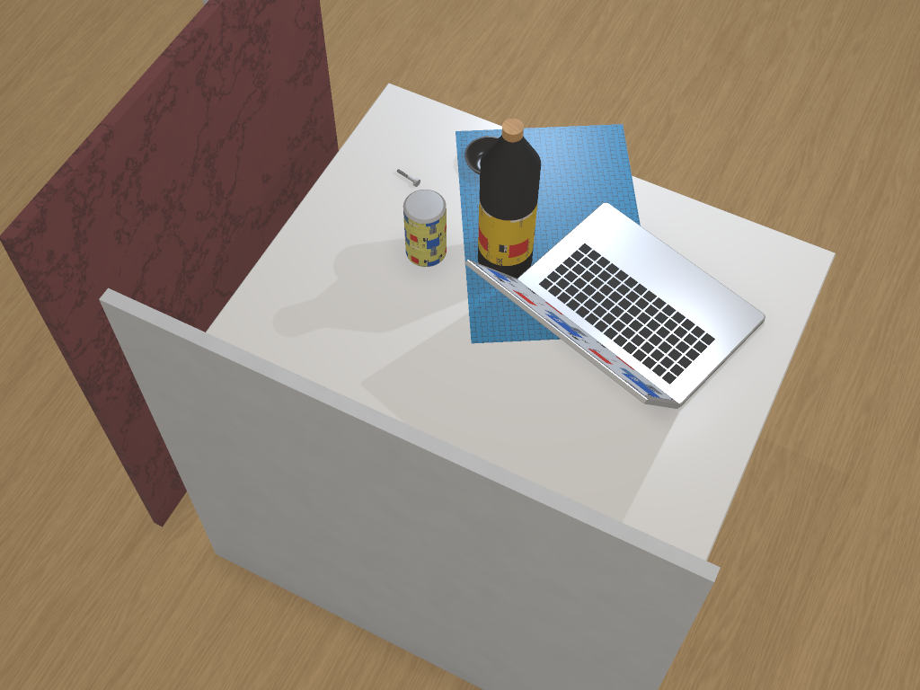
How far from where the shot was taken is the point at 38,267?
5.244 ft

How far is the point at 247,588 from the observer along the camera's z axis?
7.370 feet

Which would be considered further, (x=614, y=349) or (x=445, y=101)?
(x=445, y=101)

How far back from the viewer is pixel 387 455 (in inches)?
58.67

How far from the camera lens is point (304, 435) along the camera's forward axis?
5.156ft

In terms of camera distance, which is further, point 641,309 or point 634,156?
point 634,156

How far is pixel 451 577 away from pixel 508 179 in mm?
586

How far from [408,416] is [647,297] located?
0.422m

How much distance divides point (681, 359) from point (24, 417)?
54.98 inches

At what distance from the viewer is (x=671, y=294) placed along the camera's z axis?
6.094ft

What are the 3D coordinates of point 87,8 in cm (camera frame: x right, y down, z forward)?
(-96.5, -87.2, 306.8)

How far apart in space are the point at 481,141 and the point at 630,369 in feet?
1.688

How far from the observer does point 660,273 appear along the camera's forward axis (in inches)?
73.95

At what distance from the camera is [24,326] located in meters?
2.555

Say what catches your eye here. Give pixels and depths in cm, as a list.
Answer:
- can (425, 227): 180.6 cm

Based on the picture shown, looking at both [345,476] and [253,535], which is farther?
[253,535]

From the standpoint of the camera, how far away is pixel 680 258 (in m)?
1.894

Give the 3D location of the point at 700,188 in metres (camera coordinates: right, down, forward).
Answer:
(0.561, -0.366, 2.762)
